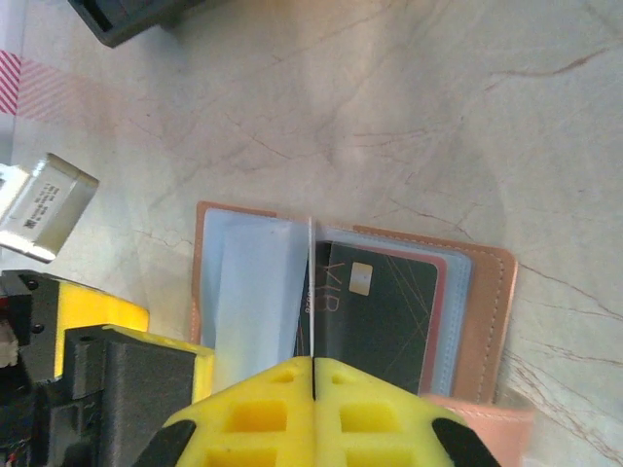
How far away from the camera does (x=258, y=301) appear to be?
0.17m

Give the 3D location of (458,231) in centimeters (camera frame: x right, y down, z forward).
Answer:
(5.0, -0.1, 12.7)

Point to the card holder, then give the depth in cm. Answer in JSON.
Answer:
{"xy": [487, 321], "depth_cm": 11.7}

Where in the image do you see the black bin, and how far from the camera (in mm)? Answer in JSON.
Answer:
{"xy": [127, 19], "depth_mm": 231}

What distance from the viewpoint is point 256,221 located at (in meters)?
0.17

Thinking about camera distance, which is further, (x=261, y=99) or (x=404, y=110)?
(x=261, y=99)

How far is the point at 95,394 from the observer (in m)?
0.14

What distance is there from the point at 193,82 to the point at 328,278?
0.540ft

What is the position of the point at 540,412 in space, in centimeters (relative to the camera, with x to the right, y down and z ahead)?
(6.7, 5.1, 10.9)

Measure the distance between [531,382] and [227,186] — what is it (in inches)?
6.41

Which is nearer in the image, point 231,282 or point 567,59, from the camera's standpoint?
point 567,59

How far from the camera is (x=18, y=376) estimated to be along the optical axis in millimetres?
149

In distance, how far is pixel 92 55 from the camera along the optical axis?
0.35m

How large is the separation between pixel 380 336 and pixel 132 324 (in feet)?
0.62

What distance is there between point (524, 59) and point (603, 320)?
0.08 m

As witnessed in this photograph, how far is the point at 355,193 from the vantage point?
15.5cm

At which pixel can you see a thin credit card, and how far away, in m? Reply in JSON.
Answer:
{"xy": [312, 282], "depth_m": 0.153}

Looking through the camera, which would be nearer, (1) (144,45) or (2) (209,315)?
(2) (209,315)

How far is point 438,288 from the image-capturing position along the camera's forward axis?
0.12 meters

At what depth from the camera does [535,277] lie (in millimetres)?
112
